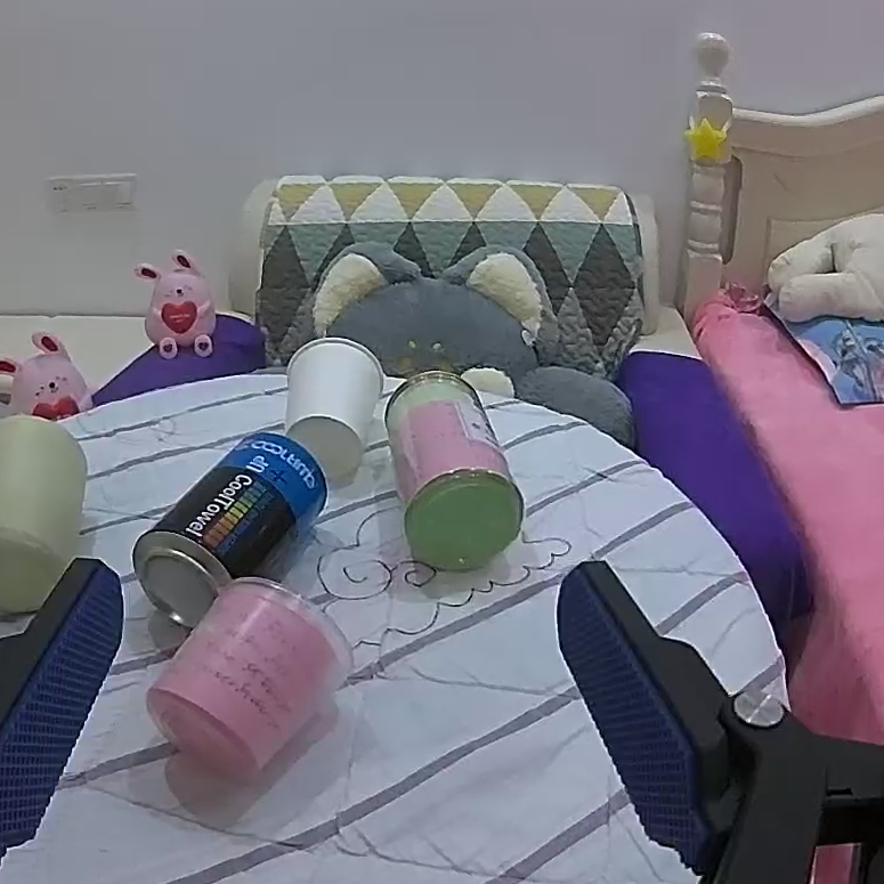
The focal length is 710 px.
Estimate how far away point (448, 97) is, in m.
1.217
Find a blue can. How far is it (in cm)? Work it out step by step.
Location: (264, 495)
Opposite edges: (191, 488), (267, 564)
Span in the image = √((267 − 191)² + (564 − 488)²) = 107 px
Actual span ≈ 5.5 cm
Depth = focal length × actual span ÷ span in the image = 710 × 5.5 ÷ 107 = 36.5 cm
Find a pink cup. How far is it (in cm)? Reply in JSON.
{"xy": [264, 661], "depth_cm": 26.0}
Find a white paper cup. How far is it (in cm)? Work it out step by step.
Location: (333, 376)
Opposite edges: (287, 396), (372, 421)
Span in the image = √((372 − 287)² + (421 − 396)²) = 89 px
Actual span ≈ 6.1 cm
Depth = focal length × actual span ÷ span in the image = 710 × 6.1 ÷ 89 = 48.7 cm
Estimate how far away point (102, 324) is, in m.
1.594
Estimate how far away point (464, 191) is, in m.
1.215
